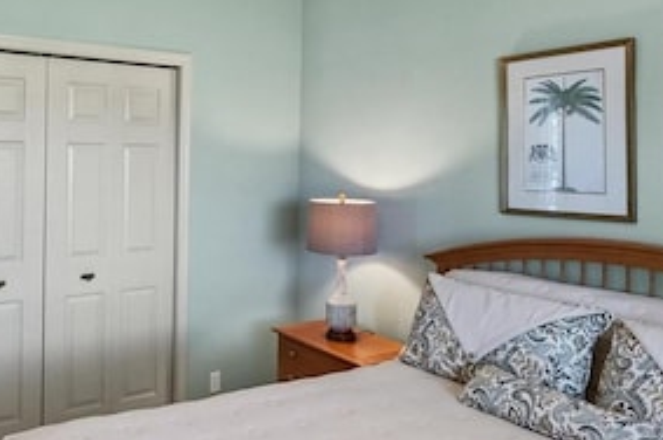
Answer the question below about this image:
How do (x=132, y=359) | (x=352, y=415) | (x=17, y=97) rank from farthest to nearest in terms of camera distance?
(x=132, y=359)
(x=17, y=97)
(x=352, y=415)

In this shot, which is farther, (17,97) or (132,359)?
(132,359)

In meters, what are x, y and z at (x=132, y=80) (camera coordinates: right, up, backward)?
(-1.04, 0.73, -3.17)

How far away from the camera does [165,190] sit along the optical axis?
3362 millimetres

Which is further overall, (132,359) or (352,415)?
(132,359)

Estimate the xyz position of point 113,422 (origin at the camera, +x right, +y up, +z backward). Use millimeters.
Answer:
(-650, -599, -1866)

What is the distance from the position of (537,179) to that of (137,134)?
186 centimetres

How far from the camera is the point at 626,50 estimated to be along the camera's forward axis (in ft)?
8.49

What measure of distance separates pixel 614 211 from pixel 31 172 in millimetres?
2438

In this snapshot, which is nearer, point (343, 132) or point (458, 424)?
point (458, 424)

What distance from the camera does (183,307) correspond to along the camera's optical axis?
344 cm

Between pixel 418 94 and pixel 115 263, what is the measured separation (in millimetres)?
1733

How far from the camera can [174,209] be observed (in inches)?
134

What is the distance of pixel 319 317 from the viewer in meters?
3.82

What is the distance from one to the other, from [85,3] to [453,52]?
1751 mm

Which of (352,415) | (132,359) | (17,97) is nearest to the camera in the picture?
(352,415)

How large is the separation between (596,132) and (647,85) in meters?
0.23

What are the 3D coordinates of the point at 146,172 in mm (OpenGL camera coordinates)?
(-988, 254, -3281)

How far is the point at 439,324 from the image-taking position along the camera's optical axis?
2666 millimetres

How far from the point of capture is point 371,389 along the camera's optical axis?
2.39m

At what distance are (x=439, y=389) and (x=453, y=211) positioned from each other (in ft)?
3.16

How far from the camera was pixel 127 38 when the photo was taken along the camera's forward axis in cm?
304

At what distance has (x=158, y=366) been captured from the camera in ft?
11.3
